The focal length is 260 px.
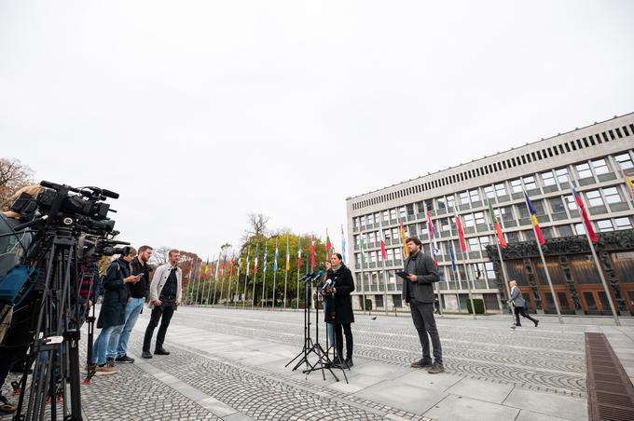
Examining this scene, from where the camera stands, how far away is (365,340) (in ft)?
28.9

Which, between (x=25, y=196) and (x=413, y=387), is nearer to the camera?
(x=25, y=196)

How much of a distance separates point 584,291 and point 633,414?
29175mm

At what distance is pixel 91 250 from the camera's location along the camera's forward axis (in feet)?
11.6

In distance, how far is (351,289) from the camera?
5262 millimetres

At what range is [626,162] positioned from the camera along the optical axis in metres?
25.4

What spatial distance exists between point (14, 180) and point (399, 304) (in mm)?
43472

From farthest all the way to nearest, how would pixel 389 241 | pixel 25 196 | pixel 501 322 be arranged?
pixel 389 241 > pixel 501 322 > pixel 25 196

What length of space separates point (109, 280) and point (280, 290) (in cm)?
3754

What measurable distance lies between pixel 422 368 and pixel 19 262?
6.32 metres

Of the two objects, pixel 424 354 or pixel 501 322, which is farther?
pixel 501 322

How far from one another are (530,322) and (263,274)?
3045cm

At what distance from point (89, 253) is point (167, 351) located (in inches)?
165

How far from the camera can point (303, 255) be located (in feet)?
135

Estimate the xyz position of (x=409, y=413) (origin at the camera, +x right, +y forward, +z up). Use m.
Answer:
(1.10, 3.11, -2.40)

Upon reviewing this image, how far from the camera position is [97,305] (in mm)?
51188

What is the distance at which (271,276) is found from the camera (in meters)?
38.6

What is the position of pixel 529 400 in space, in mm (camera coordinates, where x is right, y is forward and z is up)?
(2741, 3398, -2464)

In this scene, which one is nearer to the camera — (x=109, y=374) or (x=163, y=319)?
(x=109, y=374)

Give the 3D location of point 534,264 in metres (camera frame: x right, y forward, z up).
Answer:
(21.71, 26.22, -5.35)

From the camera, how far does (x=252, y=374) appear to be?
15.5 feet

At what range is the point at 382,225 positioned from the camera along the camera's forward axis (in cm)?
4181

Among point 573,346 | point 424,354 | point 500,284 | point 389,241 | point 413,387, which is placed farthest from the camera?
point 389,241
